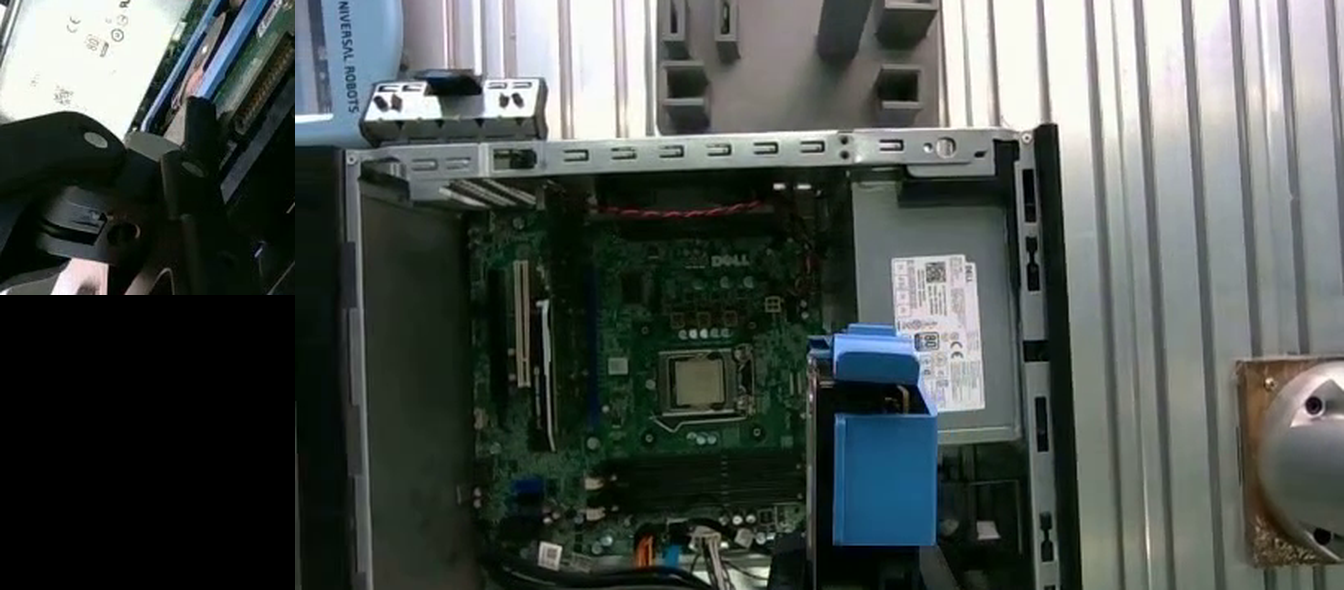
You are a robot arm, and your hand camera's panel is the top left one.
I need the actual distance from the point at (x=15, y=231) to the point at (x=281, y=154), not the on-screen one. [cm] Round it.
about 6 cm
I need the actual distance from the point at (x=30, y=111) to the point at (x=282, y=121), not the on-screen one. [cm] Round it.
about 23 cm
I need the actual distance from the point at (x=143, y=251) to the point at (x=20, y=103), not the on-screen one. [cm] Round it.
about 24 cm
